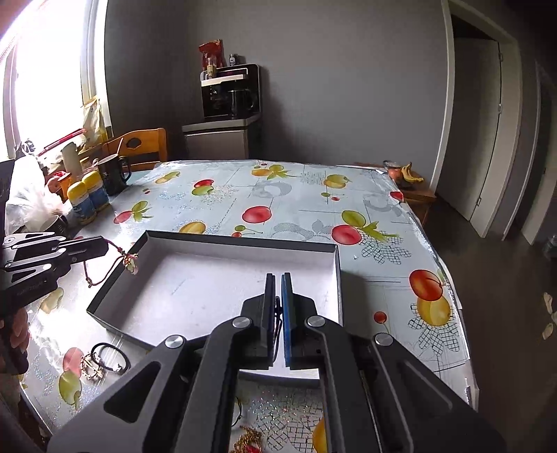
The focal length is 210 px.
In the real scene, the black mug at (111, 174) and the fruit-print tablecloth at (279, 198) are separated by 51.6 cm, point to point.
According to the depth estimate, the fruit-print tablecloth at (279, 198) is 44.1 cm from the camera.
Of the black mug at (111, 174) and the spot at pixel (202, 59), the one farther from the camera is the spot at pixel (202, 59).
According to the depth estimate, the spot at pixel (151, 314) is 22.1 cm from the camera.
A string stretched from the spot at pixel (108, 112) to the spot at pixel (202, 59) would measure 72.9 cm.
